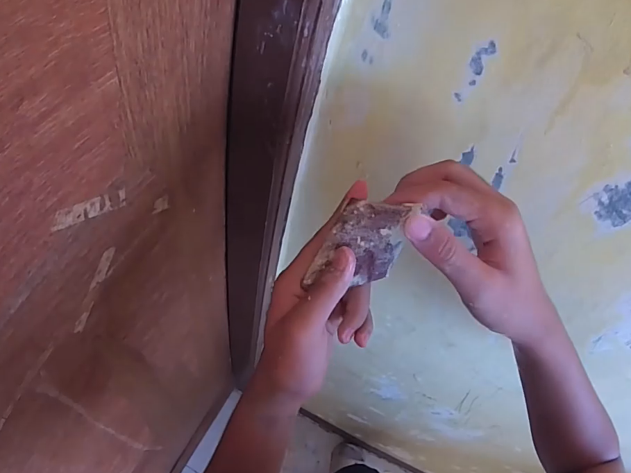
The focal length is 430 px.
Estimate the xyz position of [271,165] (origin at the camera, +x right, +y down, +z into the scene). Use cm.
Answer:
(-4.5, -7.2, 43.2)

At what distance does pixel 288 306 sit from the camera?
293mm

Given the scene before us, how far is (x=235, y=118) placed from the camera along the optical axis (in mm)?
403

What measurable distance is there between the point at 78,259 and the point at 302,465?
1293 millimetres

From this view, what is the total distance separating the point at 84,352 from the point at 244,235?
0.882 feet

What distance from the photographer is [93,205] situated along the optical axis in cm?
28.9

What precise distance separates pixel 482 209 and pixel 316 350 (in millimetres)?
147

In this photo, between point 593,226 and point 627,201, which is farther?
point 593,226

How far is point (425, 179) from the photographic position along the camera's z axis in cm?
29.1

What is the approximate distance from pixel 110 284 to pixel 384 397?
28.32 inches

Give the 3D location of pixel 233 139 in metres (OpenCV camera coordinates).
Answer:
(-0.086, -0.101, 0.432)

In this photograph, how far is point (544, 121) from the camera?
12.02 inches

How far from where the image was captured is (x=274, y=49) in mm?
321

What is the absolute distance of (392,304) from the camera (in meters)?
0.624

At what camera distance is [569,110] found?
28.6 cm

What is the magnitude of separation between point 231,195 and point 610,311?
0.468m

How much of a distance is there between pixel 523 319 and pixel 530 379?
9.7cm

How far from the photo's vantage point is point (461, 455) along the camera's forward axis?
3.201 feet

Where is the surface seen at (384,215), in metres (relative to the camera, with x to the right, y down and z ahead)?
(0.044, -0.014, 0.276)
